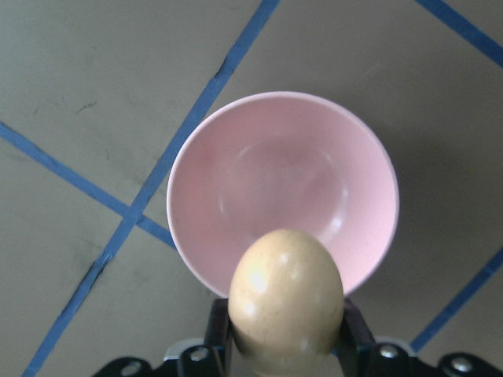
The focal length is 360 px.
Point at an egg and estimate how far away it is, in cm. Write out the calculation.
Pixel: (287, 294)
Edge pixels: (229, 301), (343, 304)
Size in the image = sqrt((343 - 229)^2 + (304 - 301)^2) = 114 px
Real size ≈ 4.5 cm
Distance = focal length * real size / size in the image = 360 * 4.5 / 114 = 14.2 cm
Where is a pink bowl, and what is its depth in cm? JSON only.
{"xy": [280, 159], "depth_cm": 25.2}
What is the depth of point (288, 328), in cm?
13.1
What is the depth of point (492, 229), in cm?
26.2
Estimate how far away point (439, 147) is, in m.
0.253
